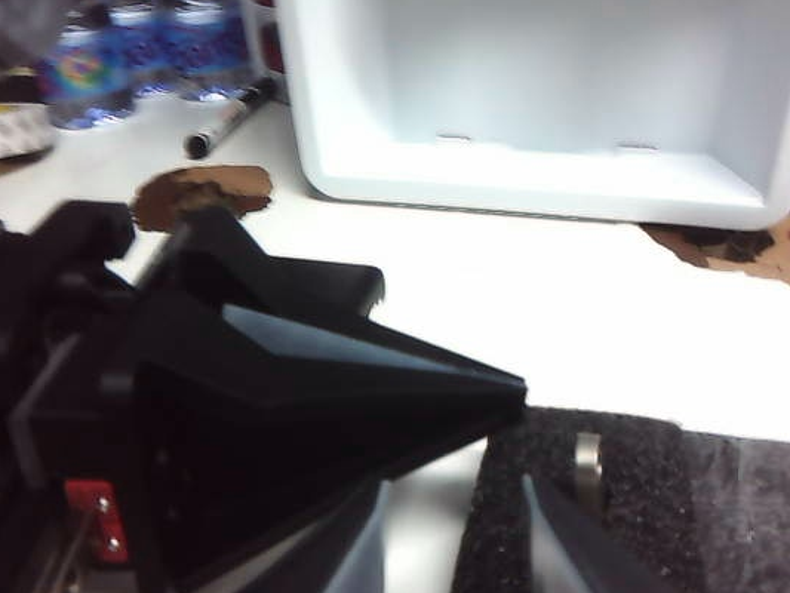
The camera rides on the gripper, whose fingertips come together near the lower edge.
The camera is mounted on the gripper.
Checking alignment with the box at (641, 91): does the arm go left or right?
Easy: right.
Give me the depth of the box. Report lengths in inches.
The box sits about 13.2 inches away.
